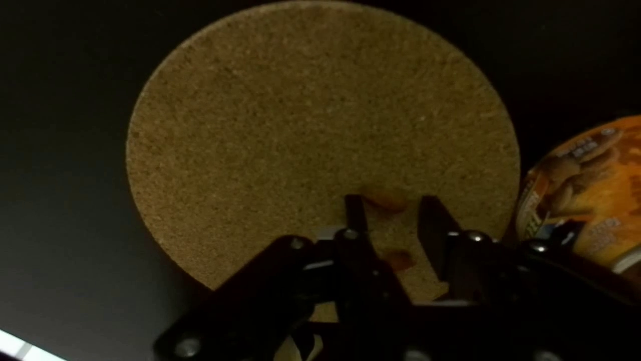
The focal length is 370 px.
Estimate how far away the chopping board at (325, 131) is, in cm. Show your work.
Physical span ≈ 15.9 cm
Edge pixels: (126, 167), (499, 100)
Apparent span = √((499 - 126)² + (167 - 100)²) = 379 px
Depth = focal length × physical span / apparent span = 370 × 15.9 / 379 = 15.5 cm
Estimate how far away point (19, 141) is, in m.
0.170
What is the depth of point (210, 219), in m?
0.182
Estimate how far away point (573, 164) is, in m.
0.141
